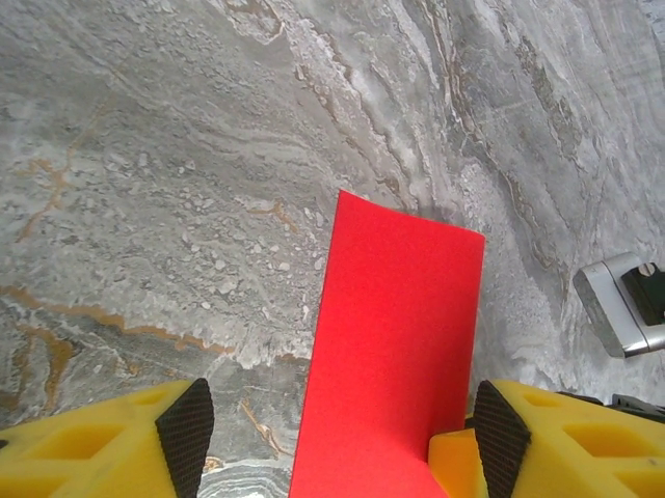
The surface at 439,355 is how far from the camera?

7.9 in

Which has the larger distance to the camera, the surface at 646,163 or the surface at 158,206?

the surface at 646,163

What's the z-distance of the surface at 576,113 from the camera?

13.3 in

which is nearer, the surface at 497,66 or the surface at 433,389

the surface at 433,389

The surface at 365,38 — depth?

6.9 in

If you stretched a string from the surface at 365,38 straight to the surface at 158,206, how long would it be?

4.6 in

